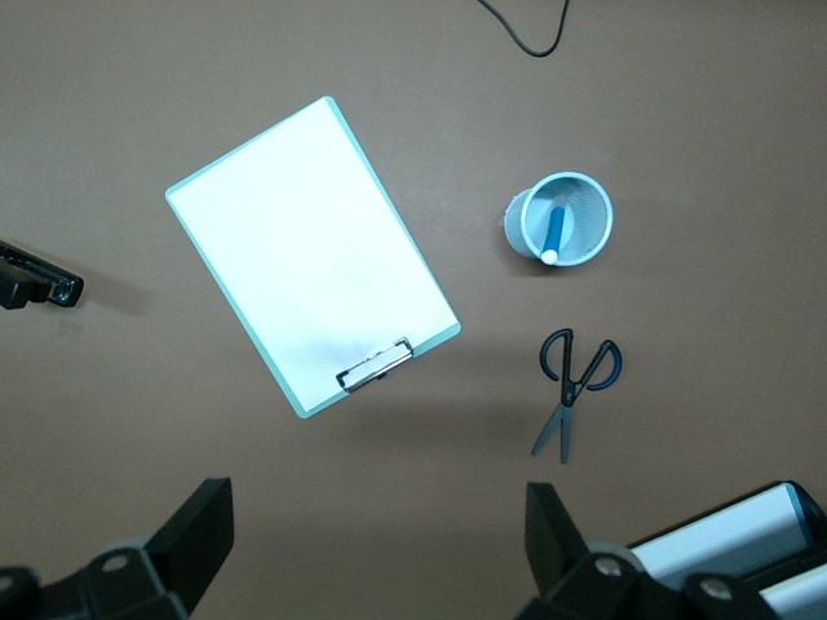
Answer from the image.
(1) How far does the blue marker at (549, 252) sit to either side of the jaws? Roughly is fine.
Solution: right: 14 cm
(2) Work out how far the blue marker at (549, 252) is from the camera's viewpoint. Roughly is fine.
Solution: roughly 47 cm
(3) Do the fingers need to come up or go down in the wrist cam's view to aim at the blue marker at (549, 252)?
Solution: up
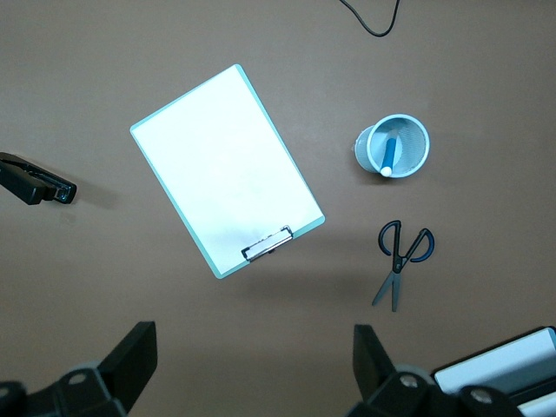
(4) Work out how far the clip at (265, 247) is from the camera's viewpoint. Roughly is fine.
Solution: roughly 59 cm
